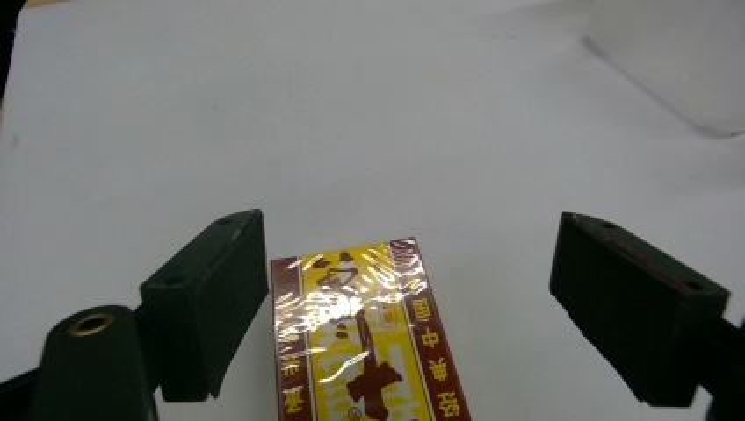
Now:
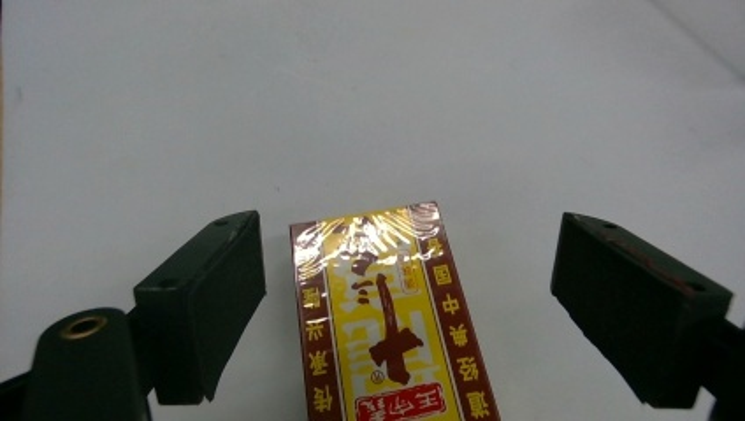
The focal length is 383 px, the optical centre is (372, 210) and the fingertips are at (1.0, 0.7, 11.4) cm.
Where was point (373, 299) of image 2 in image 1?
[351, 332]
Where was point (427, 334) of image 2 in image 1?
[406, 368]
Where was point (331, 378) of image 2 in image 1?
[306, 415]
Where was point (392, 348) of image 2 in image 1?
[370, 383]
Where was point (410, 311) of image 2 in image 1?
[389, 345]
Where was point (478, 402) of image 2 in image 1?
out of view
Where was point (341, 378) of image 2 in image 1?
[317, 415]
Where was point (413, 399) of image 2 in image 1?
out of view
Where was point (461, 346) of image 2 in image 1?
[441, 380]
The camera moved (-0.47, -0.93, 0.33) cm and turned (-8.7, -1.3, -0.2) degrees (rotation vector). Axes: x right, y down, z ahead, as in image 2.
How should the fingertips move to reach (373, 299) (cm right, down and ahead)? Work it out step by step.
Match in image 1: (351, 332)
Lens distortion: small
Without the rotation = (351, 332) rotated by (8.7, 1.3, 0.2) degrees = (360, 270)
Shift in y = 270 - 299 = -29 px
Pixels from centre = 270 - 210 = 60 px
Depth = (focal length × move down - pixels from centre × move ahead) / shift = (383 × (-0.93) - 60 × 0.33) / (-29) = (-356.19 - 19.8) / (-29) = -375.99 / (-29) = 13.0 cm
Right of the camera = (x - centre x) × depth / focal length = (373 - 372) × 13.0 / 383 = 0.0 cm
Down from the camera = (y - centre y) × depth / focal length = (299 - 210) × 13.0 / 383 = 3.0 cm
From the fingertips = (right, down, depth) - fingertips = (0.0, 3.0, 13.0) - (1.0, 0.7, 11.4) = (-1.0, 2.3, 1.6) cm
Would closing now pinch that exact spot? no
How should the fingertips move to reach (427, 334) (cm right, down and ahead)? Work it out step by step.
Match in image 1: (406, 368)
Lens distortion: small
Without the rotation = (406, 368) rotated by (8.7, 1.3, 0.2) degrees = (412, 304)
Shift in y = 304 - 334 = -30 px
Pixels from centre = 304 - 210 = 94 px
Depth = (focal length × move down - pixels from centre × move ahead) / shift = (383 × (-0.93) - 94 × 0.33) / (-30) = (-356.19 - 31.02) / (-30) = -387.21 / (-30) = 12.9 cm
Right of the camera = (x - centre x) × depth / focal length = (427 - 372) × 12.9 / 383 = 1.9 cm
Down from the camera = (y - centre y) × depth / focal length = (334 - 210) × 12.9 / 383 = 4.2 cm
From the fingertips = (right, down, depth) - fingertips = (1.9, 4.2, 12.9) - (1.0, 0.7, 11.4) = (0.9, 3.5, 1.5) cm
Would closing now pinch that exact spot? no
